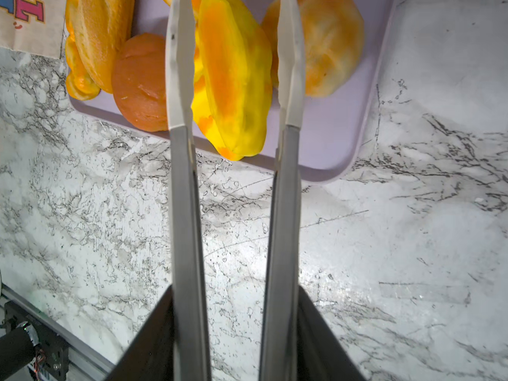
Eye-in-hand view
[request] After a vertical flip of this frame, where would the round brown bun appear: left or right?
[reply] Left
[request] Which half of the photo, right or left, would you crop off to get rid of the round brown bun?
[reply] Left
